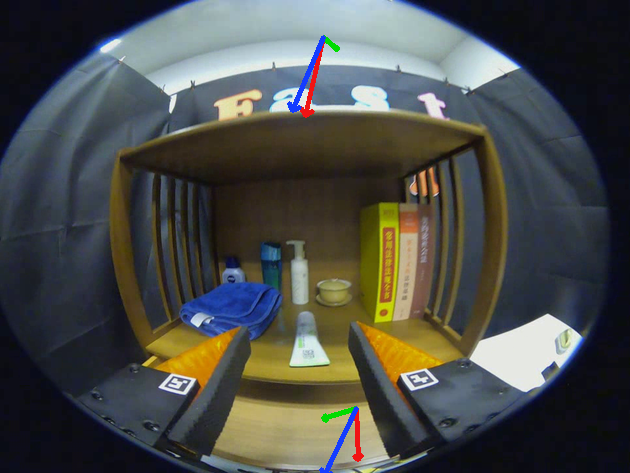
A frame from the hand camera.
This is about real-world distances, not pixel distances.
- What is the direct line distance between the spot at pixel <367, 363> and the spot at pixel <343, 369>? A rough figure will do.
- About 0.27 m apart.
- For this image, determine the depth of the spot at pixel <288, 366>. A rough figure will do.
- Its depth is about 0.30 m.
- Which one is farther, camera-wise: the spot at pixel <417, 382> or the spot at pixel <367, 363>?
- I'd go with the spot at pixel <367, 363>.
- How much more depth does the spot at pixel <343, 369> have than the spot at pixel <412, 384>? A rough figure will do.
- The gap is 0.23 m.
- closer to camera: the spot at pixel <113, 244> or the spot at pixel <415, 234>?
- The spot at pixel <113, 244> is nearer the lens.
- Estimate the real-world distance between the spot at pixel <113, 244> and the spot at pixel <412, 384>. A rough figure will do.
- Approximately 0.46 m.
